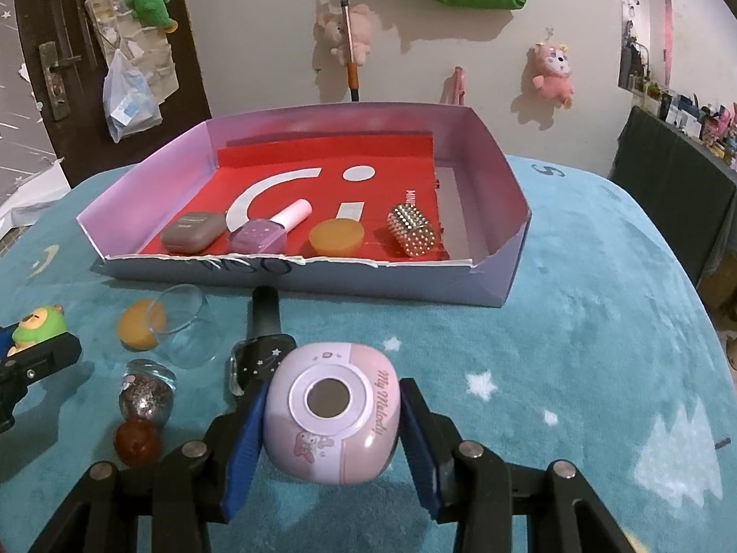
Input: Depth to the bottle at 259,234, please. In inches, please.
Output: Somewhere near 8.8 in.
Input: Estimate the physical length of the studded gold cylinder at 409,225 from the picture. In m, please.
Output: About 0.038 m.
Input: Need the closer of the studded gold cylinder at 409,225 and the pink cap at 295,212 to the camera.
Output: The closer one is the studded gold cylinder.
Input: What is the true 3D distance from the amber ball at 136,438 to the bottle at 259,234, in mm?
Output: I get 154 mm.
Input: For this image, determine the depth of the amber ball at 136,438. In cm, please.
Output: It's roughly 12.9 cm from the lens.
